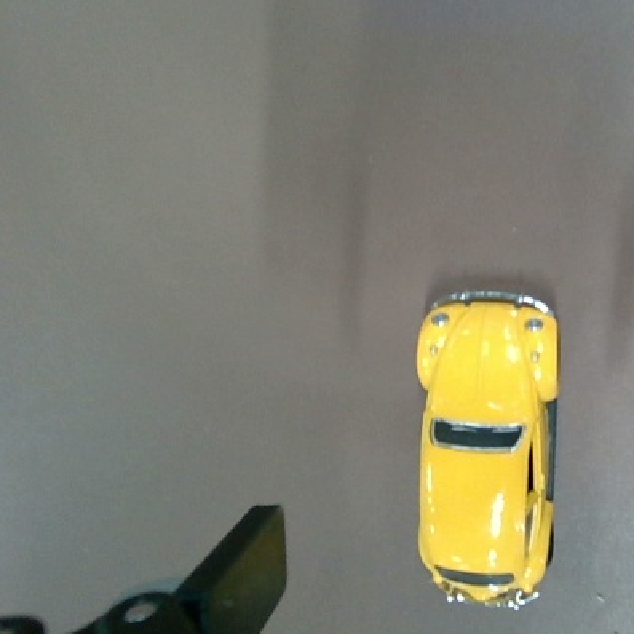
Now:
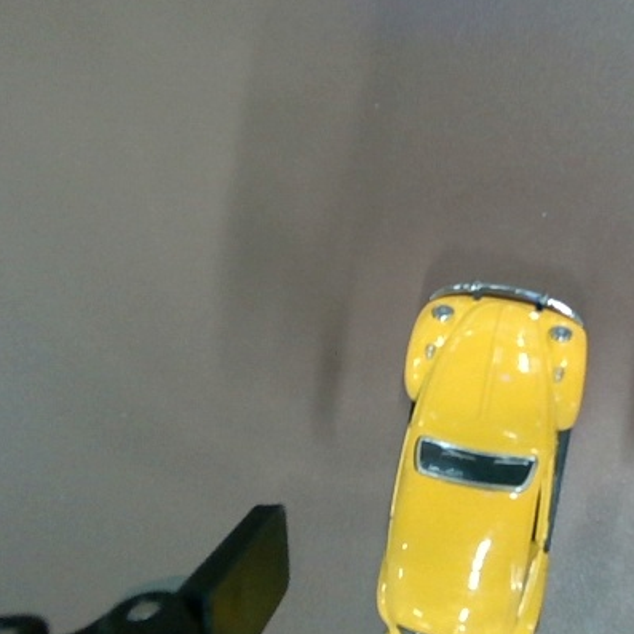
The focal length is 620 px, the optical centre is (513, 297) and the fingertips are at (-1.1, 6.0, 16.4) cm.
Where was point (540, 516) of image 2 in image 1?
[535, 471]
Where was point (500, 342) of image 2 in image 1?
[487, 337]
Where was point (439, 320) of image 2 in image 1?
[439, 325]
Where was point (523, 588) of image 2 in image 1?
[527, 528]
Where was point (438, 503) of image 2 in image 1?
[453, 468]
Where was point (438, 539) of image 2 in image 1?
[457, 497]
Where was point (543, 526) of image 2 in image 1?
[540, 478]
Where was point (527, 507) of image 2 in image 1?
[521, 463]
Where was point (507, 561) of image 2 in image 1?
[510, 508]
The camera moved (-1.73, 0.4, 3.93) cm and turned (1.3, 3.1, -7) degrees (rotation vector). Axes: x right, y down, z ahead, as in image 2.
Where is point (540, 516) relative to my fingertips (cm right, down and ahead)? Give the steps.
Same point in image 1: (535, 471)
Lens distortion: small
With the camera's turn undone = (535, 471) rotated by (-1.3, -3.1, 7) degrees = (479, 486)
Disparity in x = 479 - 540 = -61 px
Pixels from centre = 479 - 513 = -34 px
Depth = (focal length * move right - pixels from centre * move ahead) / disparity = (620 * (-1.73) - (-34) * 3.93) / (-61) = (-1072.6 - (-133.62)) / (-61) = -938.98 / (-61) = 15.4 cm
Right of the camera = (x - centre x) * depth / focal length = (540 - 513) * 15.4 / 620 = 0.7 cm
Down from the camera = (y - centre y) * depth / focal length = (516 - 297) * 15.4 / 620 = 5.4 cm
From the fingertips = (right, down, depth) - fingertips = (0.7, 5.4, 15.4) - (-1.1, 6.0, 16.4) = (1.8, -0.6, -1.0) cm
Between the fingers? yes
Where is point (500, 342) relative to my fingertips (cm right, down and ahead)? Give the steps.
Same point in image 1: (487, 337)
Lens distortion: small
With the camera's turn undone = (487, 337) rotated by (-1.3, -3.1, 7) degrees = (448, 346)
Disparity in x = 448 - 500 = -52 px
Pixels from centre = 448 - 513 = -65 px
Depth = (focal length * move right - pixels from centre * move ahead) / disparity = (620 * (-1.73) - (-65) * 3.93) / (-52) = (-1072.6 - (-255.45)) / (-52) = -817.15 / (-52) = 15.7 cm
Right of the camera = (x - centre x) * depth / focal length = (500 - 513) * 15.7 / 620 = -0.3 cm
Down from the camera = (y - centre y) * depth / focal length = (342 - 297) * 15.7 / 620 = 1.1 cm
From the fingertips = (right, down, depth) - fingertips = (-0.3, 1.1, 15.7) - (-1.1, 6.0, 16.4) = (0.8, -4.9, -0.7) cm
Between the fingers? no
